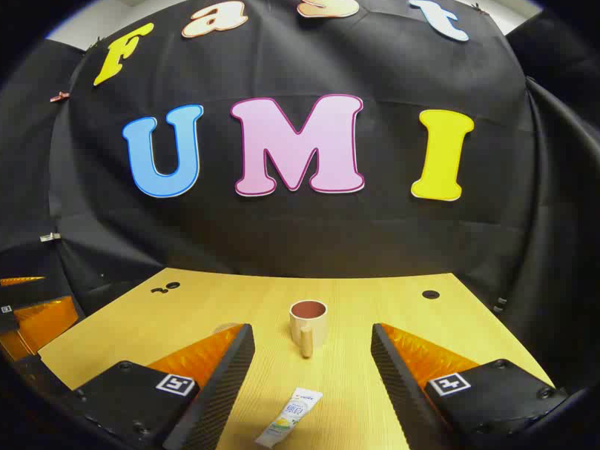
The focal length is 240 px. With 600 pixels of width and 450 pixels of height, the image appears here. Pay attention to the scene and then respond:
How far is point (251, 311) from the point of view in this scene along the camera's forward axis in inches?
22.99

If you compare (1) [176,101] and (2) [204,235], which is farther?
(2) [204,235]

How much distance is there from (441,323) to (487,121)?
0.674m

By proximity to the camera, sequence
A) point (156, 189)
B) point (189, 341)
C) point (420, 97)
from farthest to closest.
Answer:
point (156, 189) > point (420, 97) > point (189, 341)

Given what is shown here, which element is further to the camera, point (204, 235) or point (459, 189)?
point (204, 235)

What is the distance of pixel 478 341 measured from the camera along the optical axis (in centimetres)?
33.6

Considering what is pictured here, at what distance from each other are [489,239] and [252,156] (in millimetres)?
813

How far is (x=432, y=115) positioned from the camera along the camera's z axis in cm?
52.2

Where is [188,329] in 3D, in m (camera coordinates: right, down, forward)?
(-0.277, 0.292, 0.490)

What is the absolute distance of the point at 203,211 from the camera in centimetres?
69.1

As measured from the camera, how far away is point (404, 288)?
0.637 metres

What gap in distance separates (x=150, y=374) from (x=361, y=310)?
56.2cm

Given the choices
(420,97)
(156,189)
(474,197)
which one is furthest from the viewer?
(156,189)

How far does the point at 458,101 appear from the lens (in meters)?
0.491

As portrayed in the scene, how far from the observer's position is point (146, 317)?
521mm

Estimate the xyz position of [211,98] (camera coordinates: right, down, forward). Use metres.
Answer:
(-0.252, -0.400, 0.547)

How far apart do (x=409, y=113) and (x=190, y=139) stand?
0.617m

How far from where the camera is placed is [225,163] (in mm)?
616

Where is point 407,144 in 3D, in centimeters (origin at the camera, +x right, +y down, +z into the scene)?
(28.9, -24.8, 56.3)

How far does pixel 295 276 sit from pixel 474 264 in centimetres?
63.0

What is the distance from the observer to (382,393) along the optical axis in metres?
0.277

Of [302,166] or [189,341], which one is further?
[302,166]

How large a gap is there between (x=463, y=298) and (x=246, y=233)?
0.674 m
